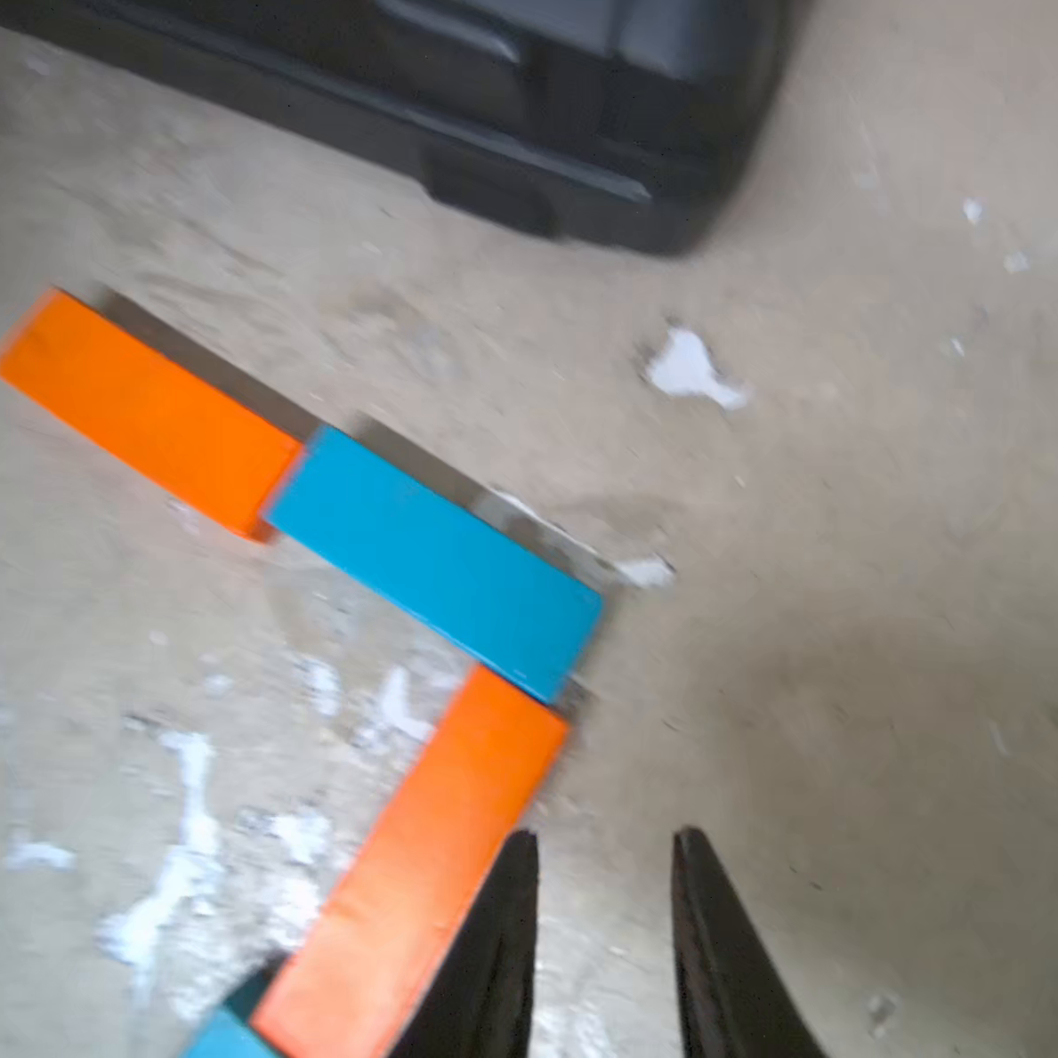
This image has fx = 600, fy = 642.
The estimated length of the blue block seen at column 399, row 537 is 0.090 m.
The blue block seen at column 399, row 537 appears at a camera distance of 0.159 m.
